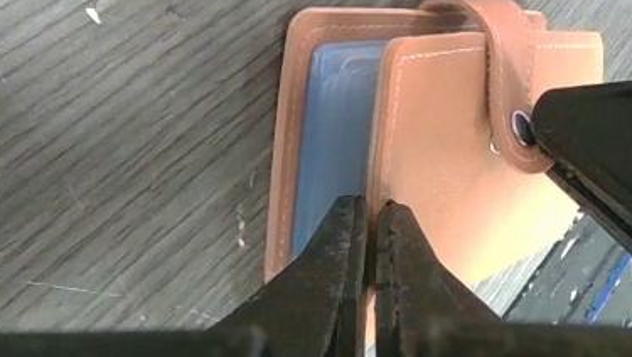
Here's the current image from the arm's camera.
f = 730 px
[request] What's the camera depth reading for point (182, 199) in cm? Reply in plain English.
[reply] I'd say 14.2 centimetres.
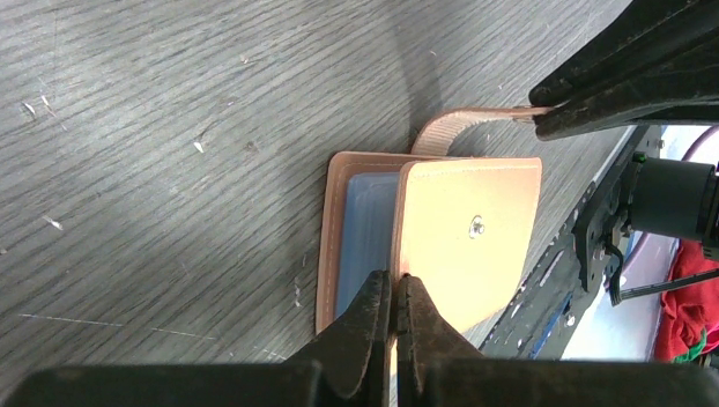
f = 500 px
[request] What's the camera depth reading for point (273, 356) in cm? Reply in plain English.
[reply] I'd say 15.3 centimetres.
